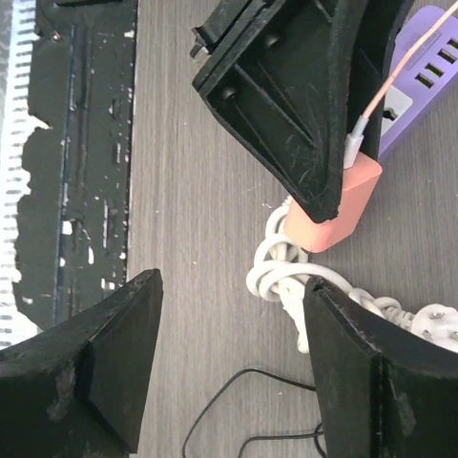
Operator: If you number the objects in this photo along a horizontal line so that the pink plug seen at (351,205) gets a smaller number than the purple socket strip seen at (423,81), do you start counting from the right or left?
Robot: left
Operator: If one person said the purple socket strip seen at (423,81) is left of the pink plug seen at (351,205) and another said the pink plug seen at (351,205) is left of the purple socket strip seen at (423,81), which claim would be right, the second claim or the first claim?
Robot: the second claim
